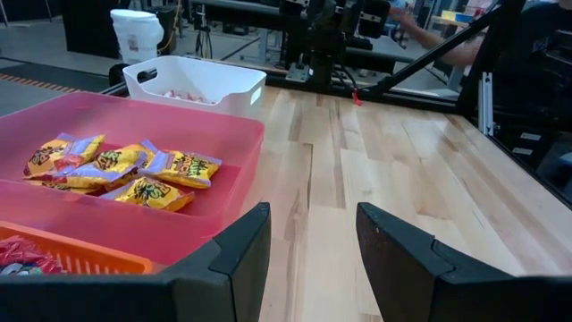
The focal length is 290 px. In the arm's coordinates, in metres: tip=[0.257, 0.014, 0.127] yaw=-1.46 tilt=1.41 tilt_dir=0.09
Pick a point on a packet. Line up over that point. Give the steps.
Packet: at (188, 169)
Going straight down, the gripper lands: below the image
Offset right in the image ≈ -0.113 m
Offset up in the image ≈ 0.201 m
Image right, in the arm's axes = (cos(yaw), sin(yaw)) = (cos(-1.46), sin(-1.46)) = (0.111, -0.994)
Image up, in the arm's axes = (-sin(yaw), cos(yaw)) = (0.994, 0.111)
Move = offset right * image right + offset up * image up = -0.113 * (0.111, -0.994) + 0.201 * (0.994, 0.111) = (0.187, 0.135) m
Target = tip + move = (0.257, 0.014) + (0.187, 0.135) = (0.444, 0.149) m
Length of the move = sqrt(0.187^2 + 0.135^2) = 0.231 m
Lined up before moving (within 0.02 m)? 0.231 >= 0.02, so no
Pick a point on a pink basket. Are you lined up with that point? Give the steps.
Pink basket: at (159, 235)
Going straight down, the gripper lands: below the image
Offset right in the image ≈ -0.097 m
Offset up in the image ≈ 0.078 m
Image right, in the arm's axes = (cos(yaw), sin(yaw)) = (cos(-1.46), sin(-1.46)) = (0.111, -0.994)
Image up, in the arm's axes = (-sin(yaw), cos(yaw)) = (0.994, 0.111)
Move = offset right * image right + offset up * image up = -0.097 * (0.111, -0.994) + 0.078 * (0.994, 0.111) = (0.067, 0.105) m
Target = tip + move = (0.257, 0.014) + (0.067, 0.105) = (0.324, 0.119) m
Length of the move = sqrt(0.067^2 + 0.105^2) = 0.125 m
Lined up (within 0.02 m)? 0.125 >= 0.02, so no
